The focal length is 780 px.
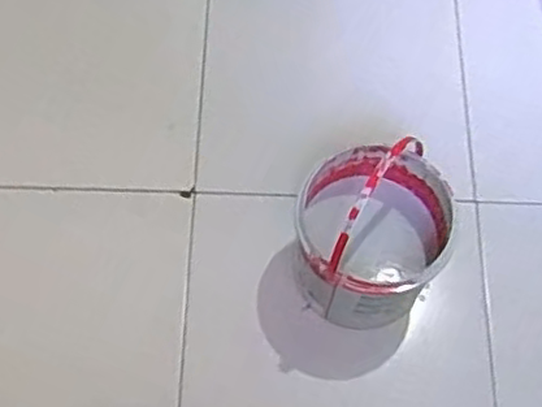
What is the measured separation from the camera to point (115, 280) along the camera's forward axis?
3.588 feet

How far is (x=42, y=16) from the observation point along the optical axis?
4.205 ft

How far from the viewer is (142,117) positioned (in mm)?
1183

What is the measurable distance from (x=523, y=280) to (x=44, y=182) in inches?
27.50

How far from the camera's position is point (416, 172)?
970mm

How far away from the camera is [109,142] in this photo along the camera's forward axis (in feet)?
3.833

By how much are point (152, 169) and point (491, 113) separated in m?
0.607

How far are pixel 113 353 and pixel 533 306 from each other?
580 millimetres

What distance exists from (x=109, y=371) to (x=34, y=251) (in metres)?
0.211

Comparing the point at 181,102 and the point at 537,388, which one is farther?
the point at 181,102

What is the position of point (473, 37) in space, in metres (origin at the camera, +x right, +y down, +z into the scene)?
(0.353, -0.290, 1.350)

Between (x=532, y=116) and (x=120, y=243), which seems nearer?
(x=120, y=243)

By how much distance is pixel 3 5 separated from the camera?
4.201 ft

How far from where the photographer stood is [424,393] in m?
1.012

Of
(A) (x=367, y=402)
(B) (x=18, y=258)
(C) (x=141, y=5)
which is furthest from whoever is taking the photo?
(C) (x=141, y=5)

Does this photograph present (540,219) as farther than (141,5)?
No

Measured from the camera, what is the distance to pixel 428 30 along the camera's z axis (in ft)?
4.079

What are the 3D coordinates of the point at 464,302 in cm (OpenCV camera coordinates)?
(26.7, 13.6, 107.4)

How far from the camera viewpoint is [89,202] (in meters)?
1.126

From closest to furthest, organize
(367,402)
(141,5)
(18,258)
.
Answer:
(367,402)
(18,258)
(141,5)

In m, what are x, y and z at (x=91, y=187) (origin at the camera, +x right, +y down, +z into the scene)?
(-0.261, -0.023, 1.128)

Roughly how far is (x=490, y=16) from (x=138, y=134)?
2.065 ft

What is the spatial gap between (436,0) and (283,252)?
1.661ft
